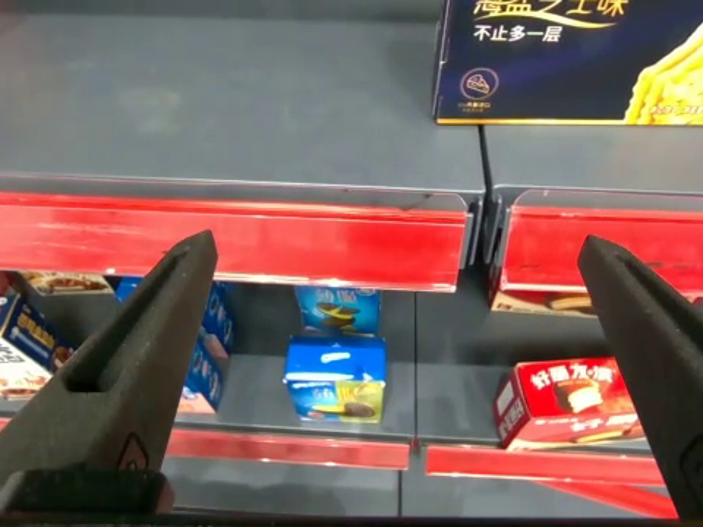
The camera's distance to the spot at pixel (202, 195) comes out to 21.7 cm.
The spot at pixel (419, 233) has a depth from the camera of 21.0 cm.
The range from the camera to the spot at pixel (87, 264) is 23.7 cm.
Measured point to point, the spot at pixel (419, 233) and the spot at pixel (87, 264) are 16.2 cm apart.
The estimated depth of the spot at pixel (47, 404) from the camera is 7.5 cm.
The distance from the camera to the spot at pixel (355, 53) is 27.0 cm.
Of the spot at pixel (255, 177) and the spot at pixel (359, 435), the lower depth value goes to the spot at pixel (255, 177).
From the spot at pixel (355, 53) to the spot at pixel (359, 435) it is 42.9 cm.
